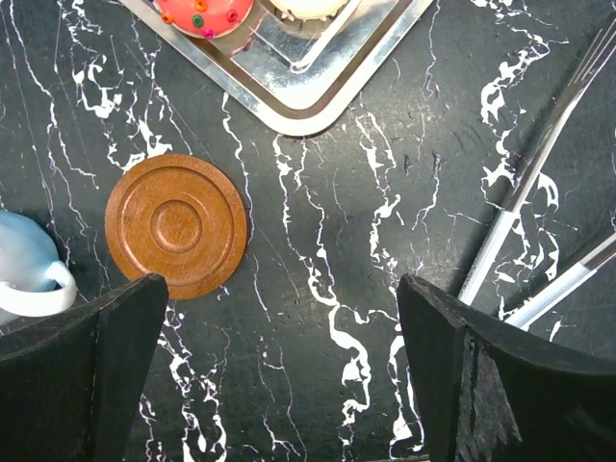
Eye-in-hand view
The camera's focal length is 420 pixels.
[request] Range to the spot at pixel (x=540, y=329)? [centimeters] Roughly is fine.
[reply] 31
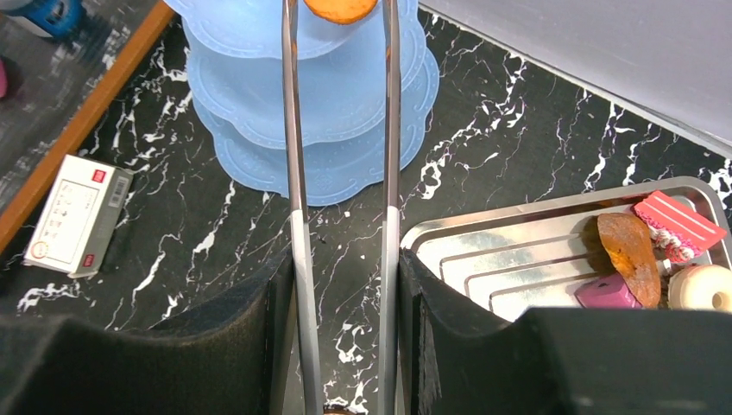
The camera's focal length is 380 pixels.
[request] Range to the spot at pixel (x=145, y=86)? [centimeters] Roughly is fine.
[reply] 42
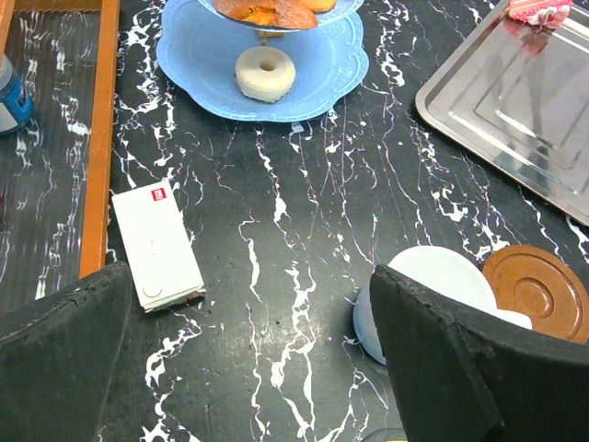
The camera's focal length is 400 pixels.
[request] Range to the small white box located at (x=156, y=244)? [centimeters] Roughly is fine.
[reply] 34
